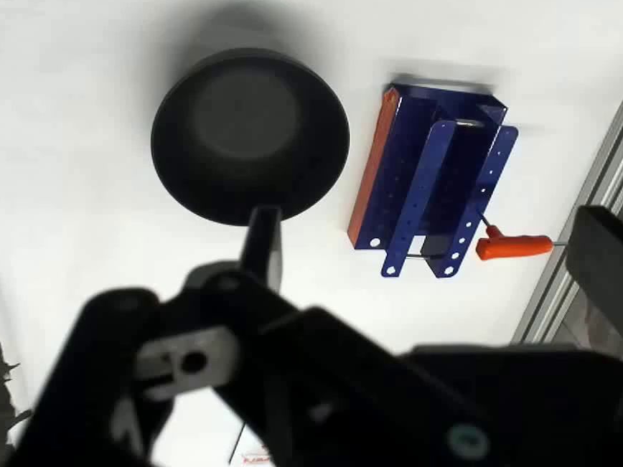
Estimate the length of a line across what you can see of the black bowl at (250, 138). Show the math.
Real size ≈ 17.7 cm
Opposite edges: (185, 76), (313, 204)
Apparent size = √((313 − 185)² + (204 − 76)²) = 181 px
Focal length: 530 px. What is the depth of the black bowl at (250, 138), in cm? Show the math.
Distance from the camera = focal length × real size ÷ apparent size = 530 × 17.7 ÷ 181 = 51.8 cm
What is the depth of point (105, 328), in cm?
9.8
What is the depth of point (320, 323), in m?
0.093
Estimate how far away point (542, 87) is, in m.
0.604
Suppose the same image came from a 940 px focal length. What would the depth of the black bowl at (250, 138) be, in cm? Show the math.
Distance from the camera = focal length × real size ÷ apparent size = 940 × 17.7 ÷ 181 = 91.9 cm
